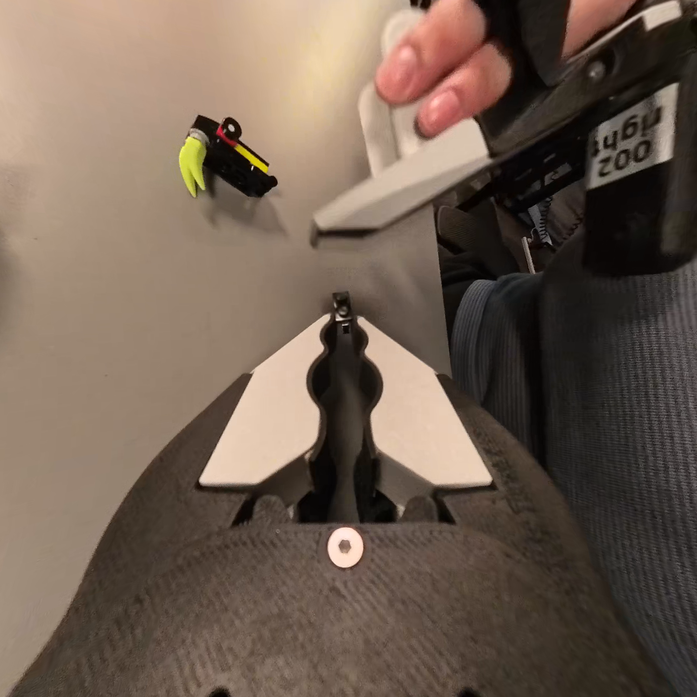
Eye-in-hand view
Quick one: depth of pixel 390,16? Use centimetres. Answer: 30.8 cm
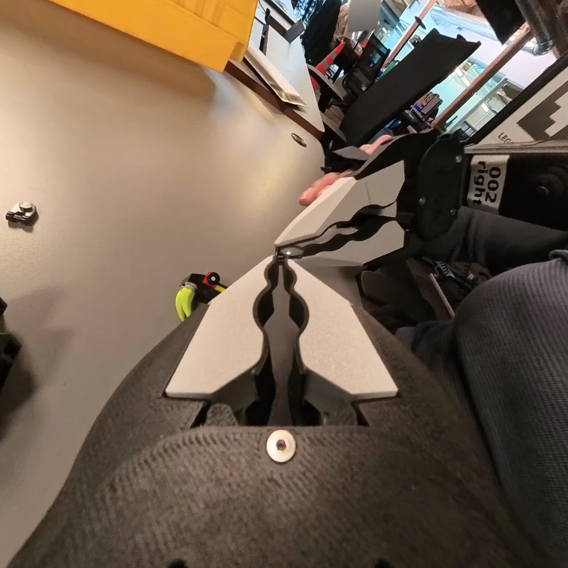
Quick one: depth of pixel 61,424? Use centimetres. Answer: 9.7 cm
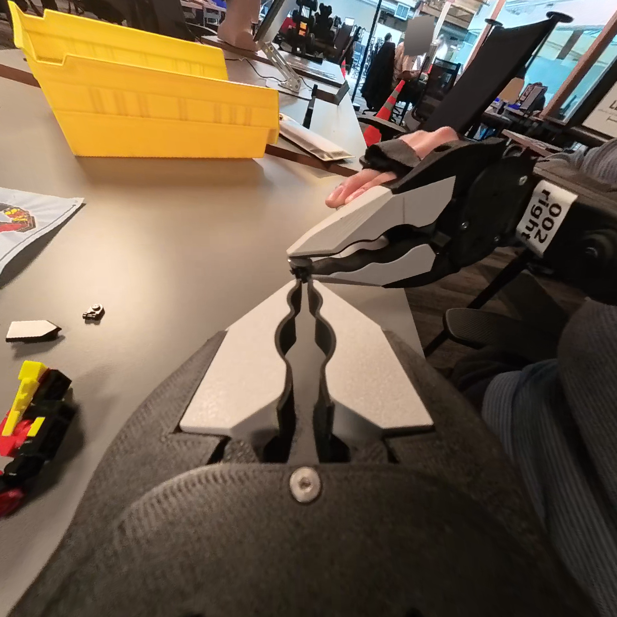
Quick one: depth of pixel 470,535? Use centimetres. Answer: 4.4 cm
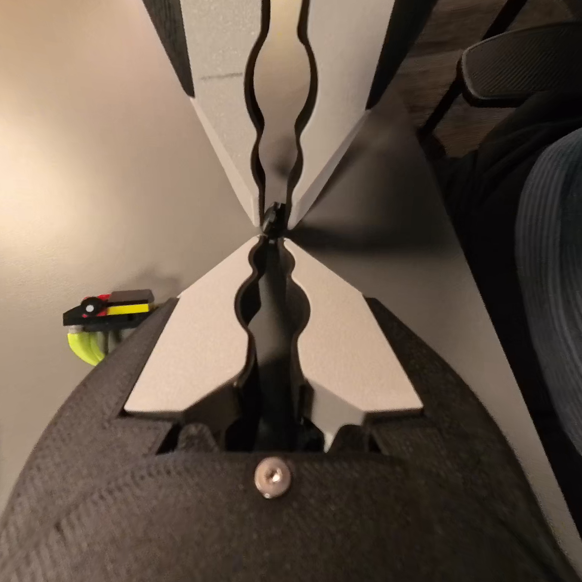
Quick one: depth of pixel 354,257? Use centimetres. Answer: 15.5 cm
